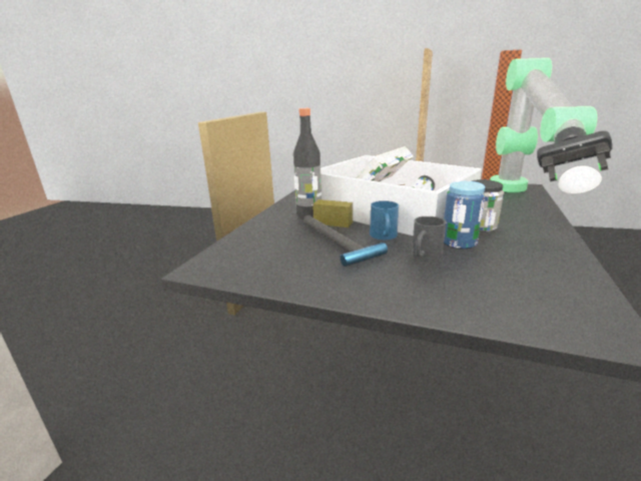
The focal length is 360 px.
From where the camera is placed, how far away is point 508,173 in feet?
4.025

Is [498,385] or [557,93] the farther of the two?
[498,385]

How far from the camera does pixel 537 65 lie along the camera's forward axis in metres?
1.086

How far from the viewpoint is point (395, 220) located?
885 millimetres

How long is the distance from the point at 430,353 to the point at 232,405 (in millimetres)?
994

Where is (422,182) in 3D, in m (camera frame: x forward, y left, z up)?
(1.039, -0.293, 0.166)

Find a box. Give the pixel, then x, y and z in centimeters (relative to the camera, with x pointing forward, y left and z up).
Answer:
(385, 165), at (97.0, -17.4, 20.1)

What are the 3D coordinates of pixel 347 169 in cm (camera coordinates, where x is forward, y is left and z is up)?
(120.4, -8.9, 23.6)

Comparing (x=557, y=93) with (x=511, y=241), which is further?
(x=557, y=93)

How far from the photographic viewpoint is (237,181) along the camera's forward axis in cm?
206.9

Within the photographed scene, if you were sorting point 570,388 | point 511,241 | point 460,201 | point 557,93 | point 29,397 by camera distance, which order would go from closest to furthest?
point 460,201
point 511,241
point 557,93
point 29,397
point 570,388

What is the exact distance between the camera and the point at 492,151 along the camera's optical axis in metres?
2.054

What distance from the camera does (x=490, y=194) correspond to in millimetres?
882

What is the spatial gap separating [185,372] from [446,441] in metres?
1.219

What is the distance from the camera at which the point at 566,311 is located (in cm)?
60.4

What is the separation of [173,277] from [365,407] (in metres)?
1.141

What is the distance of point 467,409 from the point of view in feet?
5.017

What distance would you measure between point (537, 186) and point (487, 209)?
53.7cm

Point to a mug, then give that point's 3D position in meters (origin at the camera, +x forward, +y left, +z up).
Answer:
(384, 219), at (0.876, -0.154, 0.050)

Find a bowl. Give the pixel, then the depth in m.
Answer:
[579,179], 0.810 m
